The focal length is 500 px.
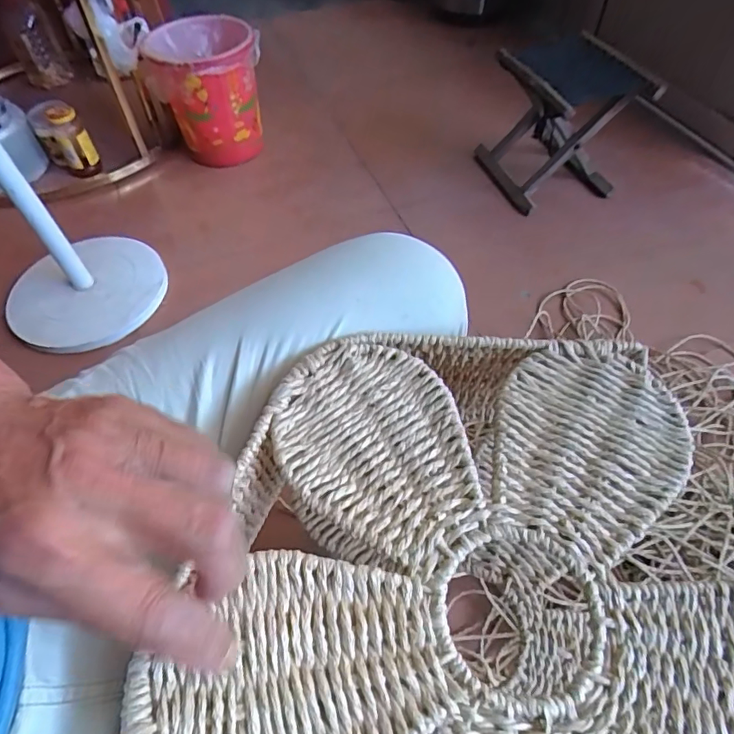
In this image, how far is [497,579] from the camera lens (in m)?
0.36

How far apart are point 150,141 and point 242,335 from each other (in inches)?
45.42

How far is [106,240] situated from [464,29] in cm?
133.9

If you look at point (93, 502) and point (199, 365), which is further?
point (199, 365)

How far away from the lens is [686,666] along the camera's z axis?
0.24 metres

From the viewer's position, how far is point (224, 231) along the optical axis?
116.9 centimetres

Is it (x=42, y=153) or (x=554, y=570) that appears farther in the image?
(x=42, y=153)

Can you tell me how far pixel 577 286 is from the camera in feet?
3.23

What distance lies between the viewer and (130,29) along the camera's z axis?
106.0cm

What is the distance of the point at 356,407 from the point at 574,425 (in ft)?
0.44

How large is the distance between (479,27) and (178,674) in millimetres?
1975

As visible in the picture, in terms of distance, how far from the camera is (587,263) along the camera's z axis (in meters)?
1.25

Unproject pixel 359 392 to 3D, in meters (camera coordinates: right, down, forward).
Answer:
(-0.004, 0.016, 0.312)

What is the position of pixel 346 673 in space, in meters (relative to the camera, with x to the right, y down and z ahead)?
(-0.010, 0.144, 0.236)

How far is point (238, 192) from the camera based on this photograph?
4.051 ft

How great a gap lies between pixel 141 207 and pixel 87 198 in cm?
12.1

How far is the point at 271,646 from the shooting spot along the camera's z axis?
238 mm

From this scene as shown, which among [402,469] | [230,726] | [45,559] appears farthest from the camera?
[402,469]

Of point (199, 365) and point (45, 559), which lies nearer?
point (45, 559)

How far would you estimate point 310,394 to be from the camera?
31.0 cm

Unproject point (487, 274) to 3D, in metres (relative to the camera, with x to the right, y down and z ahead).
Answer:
(0.344, -0.263, 1.435)

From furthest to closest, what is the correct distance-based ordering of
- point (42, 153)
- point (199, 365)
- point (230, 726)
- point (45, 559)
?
point (42, 153), point (199, 365), point (230, 726), point (45, 559)

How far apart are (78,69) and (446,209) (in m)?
1.21
